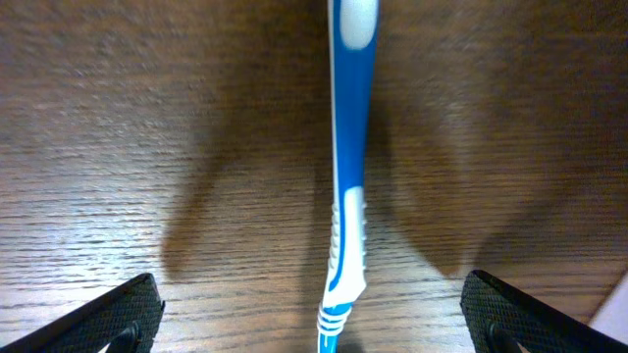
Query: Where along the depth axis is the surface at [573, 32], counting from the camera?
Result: ~7.3 centimeters.
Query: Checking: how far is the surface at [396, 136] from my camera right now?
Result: ~8.3 centimeters.
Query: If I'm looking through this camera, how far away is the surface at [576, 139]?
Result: ~8.3 centimeters.
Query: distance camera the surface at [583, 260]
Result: ~10.0 centimeters.
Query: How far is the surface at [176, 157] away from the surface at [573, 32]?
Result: ~10.1 centimeters.
